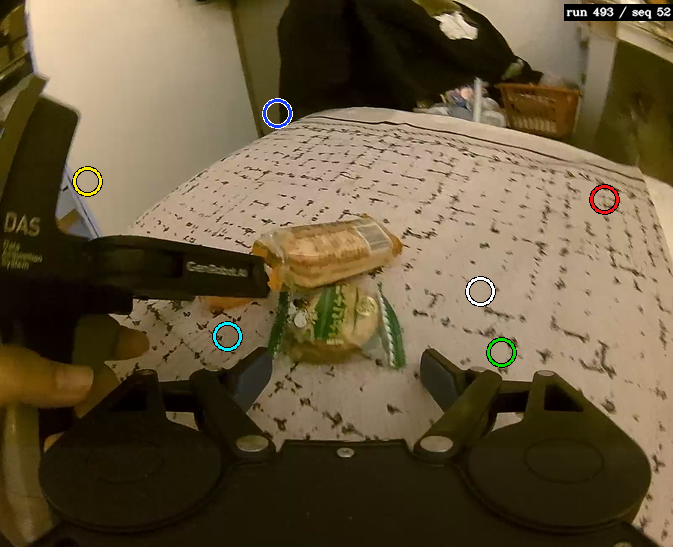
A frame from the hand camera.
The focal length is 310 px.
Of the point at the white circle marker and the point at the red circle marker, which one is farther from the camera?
I think the point at the red circle marker.
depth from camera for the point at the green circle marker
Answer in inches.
It's roughly 6.0 inches from the lens.
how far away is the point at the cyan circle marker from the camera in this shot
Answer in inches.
It's about 8.1 inches away.
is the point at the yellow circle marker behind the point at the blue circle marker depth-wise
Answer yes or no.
No.
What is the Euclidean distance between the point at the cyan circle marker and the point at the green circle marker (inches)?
That's roughly 6.9 inches.
